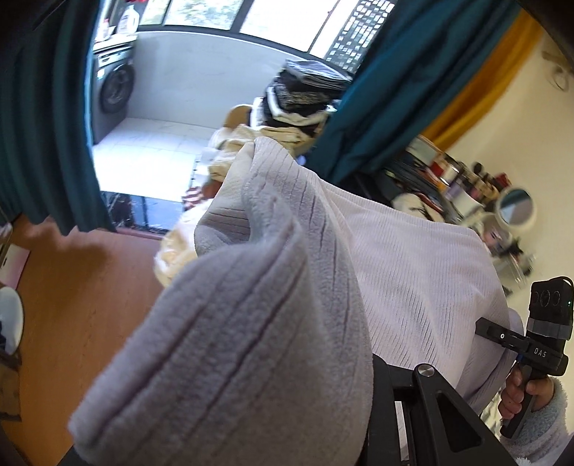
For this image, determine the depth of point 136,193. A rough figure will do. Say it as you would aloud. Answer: one hundred twenty-three centimetres
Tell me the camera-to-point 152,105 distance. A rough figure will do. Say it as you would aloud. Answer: one hundred sixty-five centimetres
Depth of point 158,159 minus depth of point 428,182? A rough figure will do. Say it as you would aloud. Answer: seventy-eight centimetres
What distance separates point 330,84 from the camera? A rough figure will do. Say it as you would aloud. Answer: seventy-two centimetres
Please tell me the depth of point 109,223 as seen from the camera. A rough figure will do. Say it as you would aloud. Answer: eighty-five centimetres
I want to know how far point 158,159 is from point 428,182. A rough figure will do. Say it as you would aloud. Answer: one hundred seventy-seven centimetres
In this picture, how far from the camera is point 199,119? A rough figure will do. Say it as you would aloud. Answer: one hundred ninety-five centimetres
